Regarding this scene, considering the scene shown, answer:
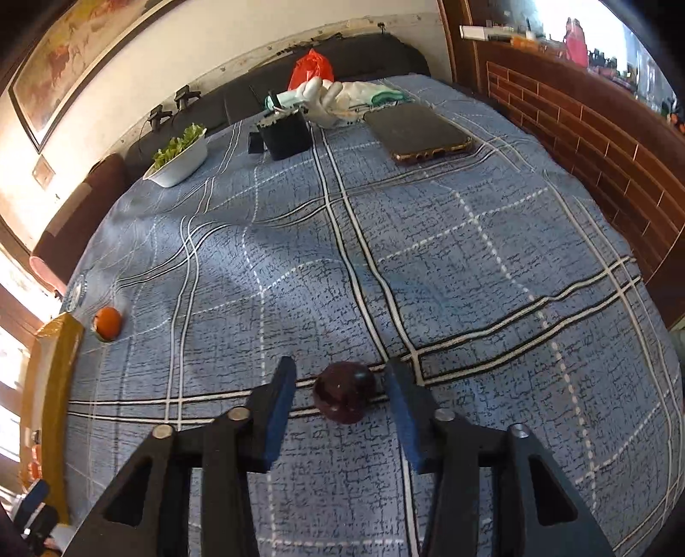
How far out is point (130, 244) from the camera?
1.010 feet

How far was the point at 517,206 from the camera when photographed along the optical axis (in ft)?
0.441

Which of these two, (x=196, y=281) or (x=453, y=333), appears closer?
(x=453, y=333)

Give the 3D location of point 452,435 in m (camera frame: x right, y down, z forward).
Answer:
(0.033, 0.040, 0.064)

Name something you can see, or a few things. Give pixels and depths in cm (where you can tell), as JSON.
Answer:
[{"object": "blue checked cloth", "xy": [266, 266], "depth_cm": 17.0}, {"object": "glazed door", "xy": [13, 343]}]

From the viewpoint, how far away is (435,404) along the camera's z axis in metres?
0.081

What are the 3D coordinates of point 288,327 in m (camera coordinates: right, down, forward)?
(-0.030, 0.019, 0.156)

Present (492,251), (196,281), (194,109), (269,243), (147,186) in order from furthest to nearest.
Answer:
(194,109) > (147,186) > (196,281) > (269,243) > (492,251)

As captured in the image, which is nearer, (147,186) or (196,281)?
(196,281)

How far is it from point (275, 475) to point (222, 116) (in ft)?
4.884

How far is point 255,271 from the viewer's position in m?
0.176

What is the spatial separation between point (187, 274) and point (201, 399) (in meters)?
0.126

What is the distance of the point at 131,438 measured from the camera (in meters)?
0.139

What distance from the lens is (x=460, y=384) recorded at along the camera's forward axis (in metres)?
0.105

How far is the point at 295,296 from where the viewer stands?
0.157 meters

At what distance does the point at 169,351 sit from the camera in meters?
0.174

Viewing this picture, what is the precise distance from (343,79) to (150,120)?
44.99 inches

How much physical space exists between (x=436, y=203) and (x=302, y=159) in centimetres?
16.3
